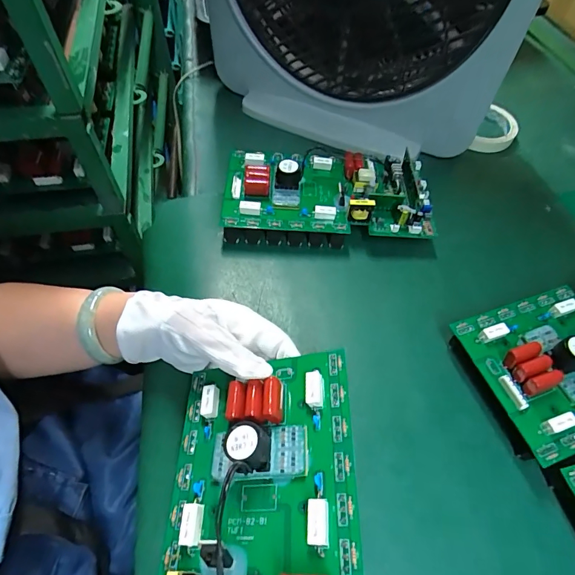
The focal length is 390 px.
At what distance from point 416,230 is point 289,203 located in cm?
13.8

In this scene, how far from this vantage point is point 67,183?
0.441 meters

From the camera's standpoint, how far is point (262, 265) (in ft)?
1.355

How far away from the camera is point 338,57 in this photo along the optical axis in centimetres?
46.5

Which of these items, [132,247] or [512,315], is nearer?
[512,315]

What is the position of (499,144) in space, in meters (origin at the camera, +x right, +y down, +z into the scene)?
(0.287, -0.194, 0.532)

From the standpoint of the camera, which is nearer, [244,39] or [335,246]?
[335,246]

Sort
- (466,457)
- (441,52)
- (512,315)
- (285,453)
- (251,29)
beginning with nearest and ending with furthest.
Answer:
(285,453), (466,457), (512,315), (441,52), (251,29)

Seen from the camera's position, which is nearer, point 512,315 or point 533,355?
point 533,355

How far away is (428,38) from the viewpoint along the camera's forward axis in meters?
0.416

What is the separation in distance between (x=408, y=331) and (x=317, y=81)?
343mm

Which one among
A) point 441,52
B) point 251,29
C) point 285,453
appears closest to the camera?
point 285,453

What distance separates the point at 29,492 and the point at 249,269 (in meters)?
0.271

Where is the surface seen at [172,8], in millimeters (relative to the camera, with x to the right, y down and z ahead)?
(-357, -863, 1215)

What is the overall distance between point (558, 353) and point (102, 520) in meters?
0.425

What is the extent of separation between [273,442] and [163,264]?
25.3 cm

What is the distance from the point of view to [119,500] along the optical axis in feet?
1.215

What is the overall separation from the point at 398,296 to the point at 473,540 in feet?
0.695

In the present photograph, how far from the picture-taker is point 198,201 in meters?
0.464

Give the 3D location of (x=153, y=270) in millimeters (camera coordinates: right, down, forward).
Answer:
(-150, -19, 438)

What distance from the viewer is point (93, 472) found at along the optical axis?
37.3 cm

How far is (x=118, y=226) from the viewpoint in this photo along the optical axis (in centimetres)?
45.9

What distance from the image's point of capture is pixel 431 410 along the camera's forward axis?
34.4cm
